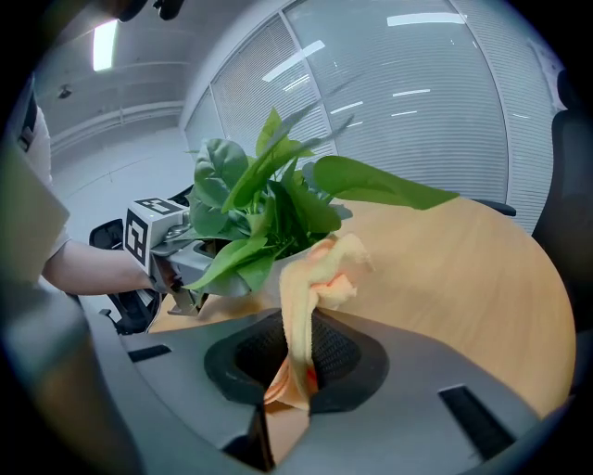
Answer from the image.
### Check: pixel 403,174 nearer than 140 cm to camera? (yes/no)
yes

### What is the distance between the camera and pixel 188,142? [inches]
The depth is 68.0 in.

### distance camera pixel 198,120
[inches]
Estimated at 53.9 in.

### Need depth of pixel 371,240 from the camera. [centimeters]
Estimated at 27.0 cm.

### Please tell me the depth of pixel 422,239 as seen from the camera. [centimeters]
It's 21.5 cm away.

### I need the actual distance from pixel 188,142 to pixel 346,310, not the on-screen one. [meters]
Close to 2.964 m.

